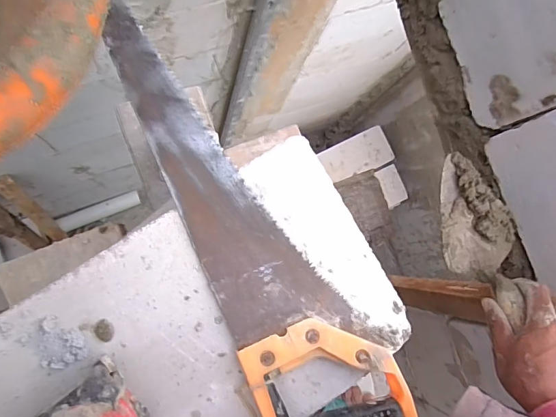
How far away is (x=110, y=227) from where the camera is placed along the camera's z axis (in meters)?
0.477

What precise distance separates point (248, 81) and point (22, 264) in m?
1.002

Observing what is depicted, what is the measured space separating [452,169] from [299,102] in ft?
5.915

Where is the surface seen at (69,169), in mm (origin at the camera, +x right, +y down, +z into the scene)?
(-859, -150, 1598)

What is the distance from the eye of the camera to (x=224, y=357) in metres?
0.284

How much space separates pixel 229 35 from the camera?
110.6 cm

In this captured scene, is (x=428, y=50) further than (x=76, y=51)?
Yes

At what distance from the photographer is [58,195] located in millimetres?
1743

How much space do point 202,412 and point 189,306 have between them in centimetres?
8.1

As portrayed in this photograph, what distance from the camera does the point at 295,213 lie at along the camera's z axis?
315 mm

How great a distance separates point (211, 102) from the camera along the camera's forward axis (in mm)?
1520

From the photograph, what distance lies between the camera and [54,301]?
25.6cm

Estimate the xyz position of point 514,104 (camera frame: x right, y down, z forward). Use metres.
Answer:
(0.271, -0.114, 0.493)

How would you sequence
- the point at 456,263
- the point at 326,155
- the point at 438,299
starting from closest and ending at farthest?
the point at 456,263, the point at 438,299, the point at 326,155

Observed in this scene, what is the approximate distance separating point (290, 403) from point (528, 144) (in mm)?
407

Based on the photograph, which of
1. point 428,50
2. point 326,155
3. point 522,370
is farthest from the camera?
point 326,155

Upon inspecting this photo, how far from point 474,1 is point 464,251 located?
29.0cm

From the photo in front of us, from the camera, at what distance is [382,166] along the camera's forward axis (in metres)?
2.137

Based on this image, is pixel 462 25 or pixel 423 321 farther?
pixel 423 321

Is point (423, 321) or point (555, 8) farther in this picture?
point (423, 321)

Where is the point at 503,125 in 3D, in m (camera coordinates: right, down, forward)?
(0.274, -0.095, 0.517)

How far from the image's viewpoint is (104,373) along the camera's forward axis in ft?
0.759

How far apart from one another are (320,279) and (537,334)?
0.266 metres
